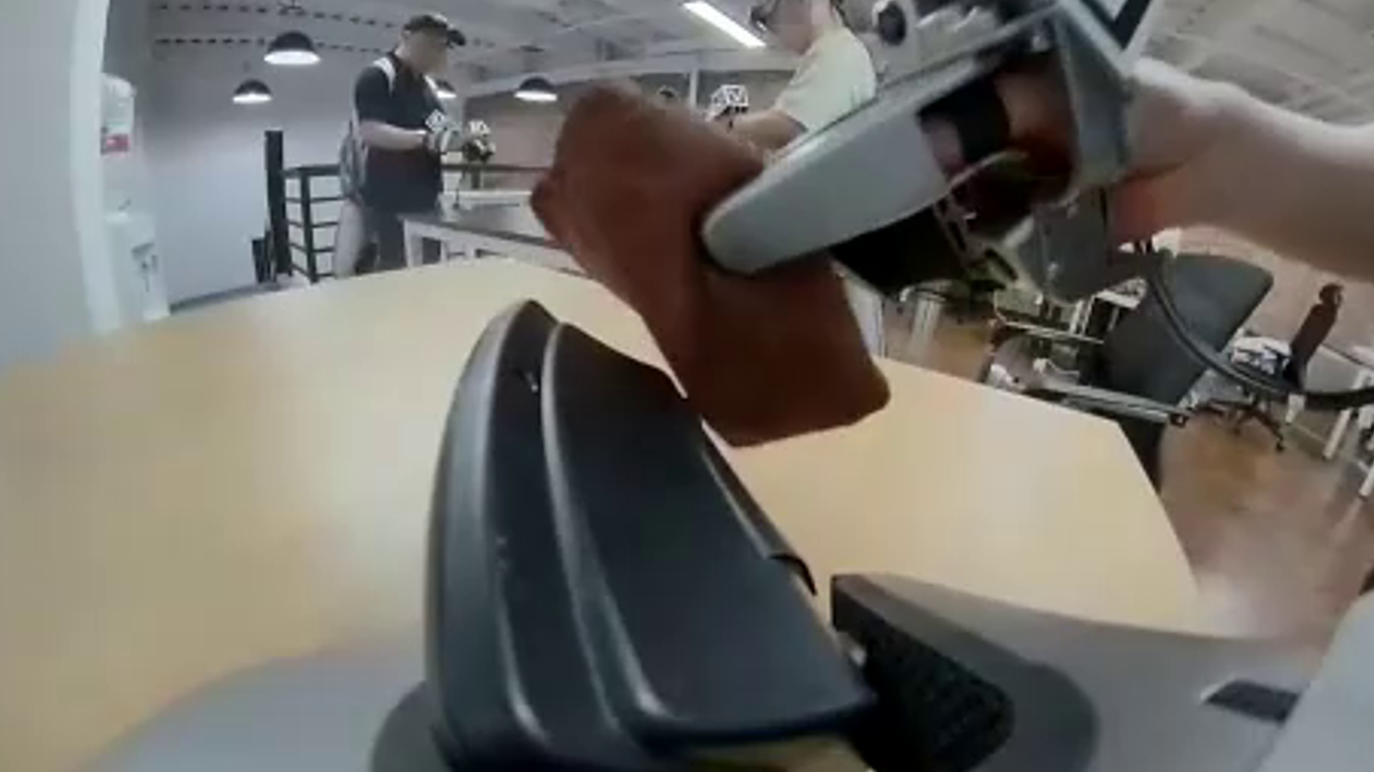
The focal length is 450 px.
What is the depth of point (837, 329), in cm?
15.3
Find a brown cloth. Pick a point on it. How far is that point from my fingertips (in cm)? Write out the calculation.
Where the fingertips would meet: pixel (758, 563), depth ~ 11.0 cm
Brown cloth: pixel (767, 357), depth ~ 15.1 cm
Forward = object depth - fingertip depth = 15.1 - 11.0 = 4.1 cm
Right of the fingertips ~ 0.6 cm
Down from the fingertips ~ -5.2 cm
Total distance = sqrt(forward**2 + right**2 + down**2) = sqrt(4.1**2 + 0.6**2 + (-5.2)**2) = 6.6 cm
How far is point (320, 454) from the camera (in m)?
0.226
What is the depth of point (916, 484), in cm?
27.7
